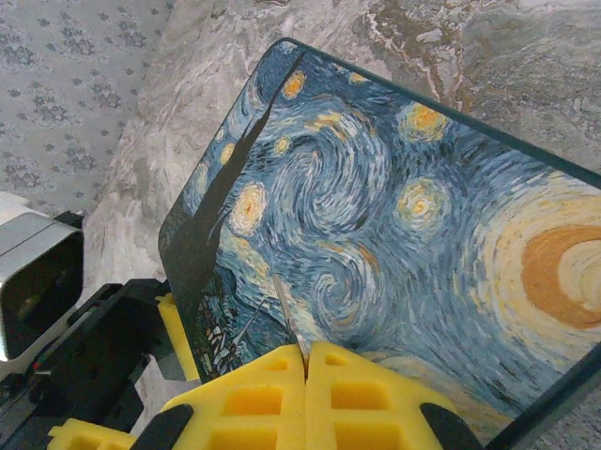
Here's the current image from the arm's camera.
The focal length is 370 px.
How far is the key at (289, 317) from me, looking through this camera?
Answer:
Approx. 4.8 in
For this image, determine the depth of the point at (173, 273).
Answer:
Approx. 7.1 in
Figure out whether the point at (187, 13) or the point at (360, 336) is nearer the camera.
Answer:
The point at (360, 336)
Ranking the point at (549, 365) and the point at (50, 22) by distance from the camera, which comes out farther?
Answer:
The point at (50, 22)
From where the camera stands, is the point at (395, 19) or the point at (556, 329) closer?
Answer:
The point at (556, 329)
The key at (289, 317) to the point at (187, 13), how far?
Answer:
Approx. 22.2 in
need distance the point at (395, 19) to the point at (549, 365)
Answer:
Approx. 9.0 in
